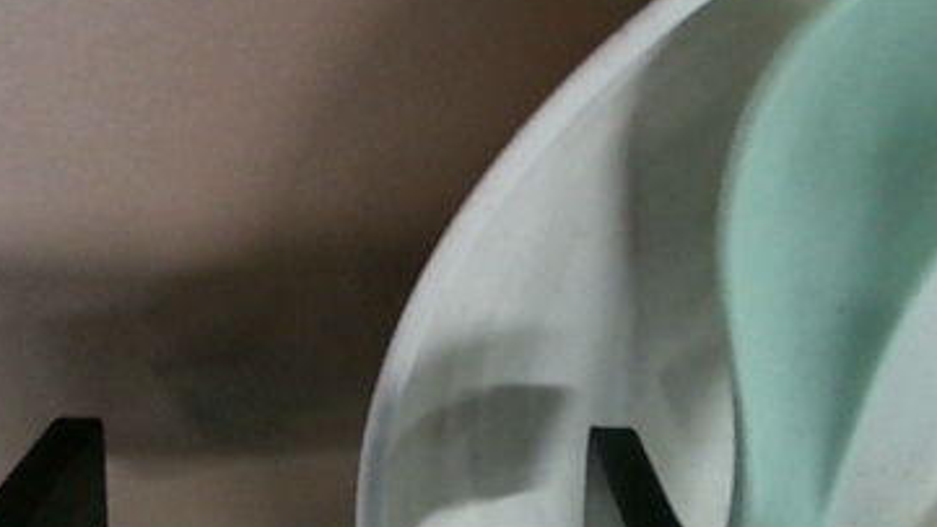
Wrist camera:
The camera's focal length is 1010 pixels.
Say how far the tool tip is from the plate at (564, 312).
about 5.0 cm
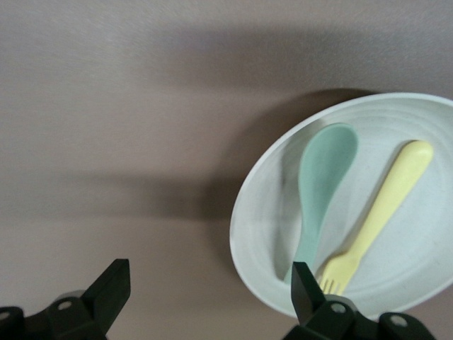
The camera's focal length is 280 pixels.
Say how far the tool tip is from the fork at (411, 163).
about 16.5 cm
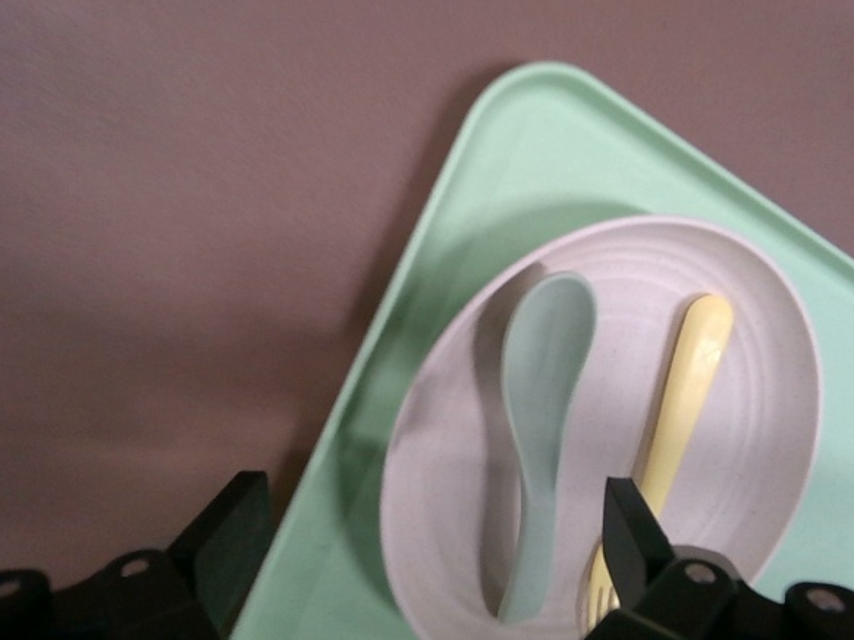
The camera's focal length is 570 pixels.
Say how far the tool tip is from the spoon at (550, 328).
about 7.5 cm
